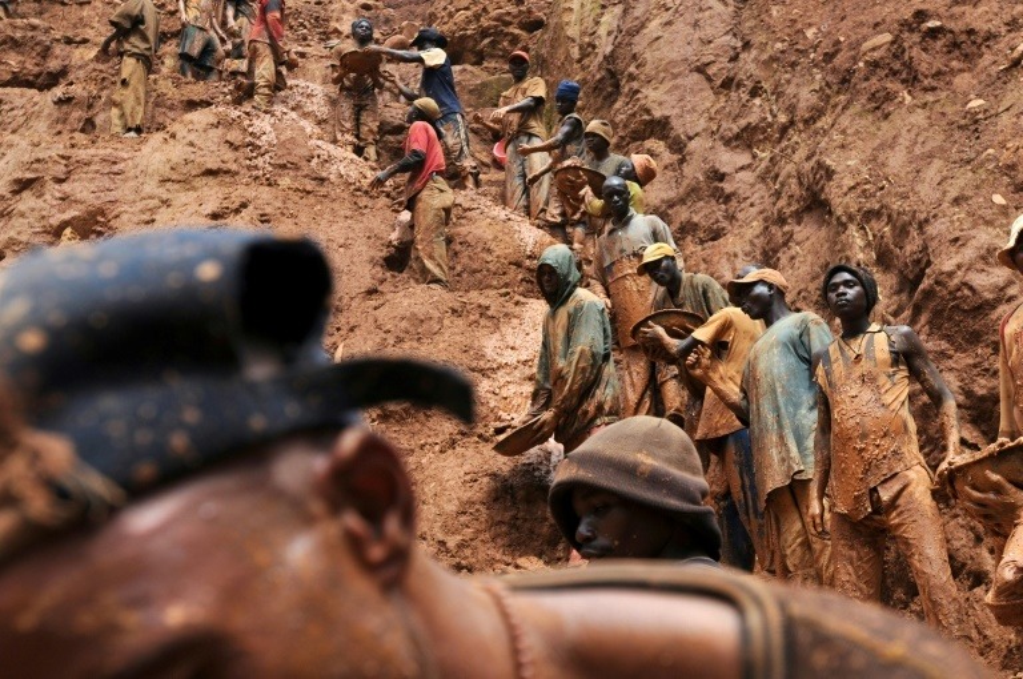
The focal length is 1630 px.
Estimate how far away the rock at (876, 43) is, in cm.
1472.7
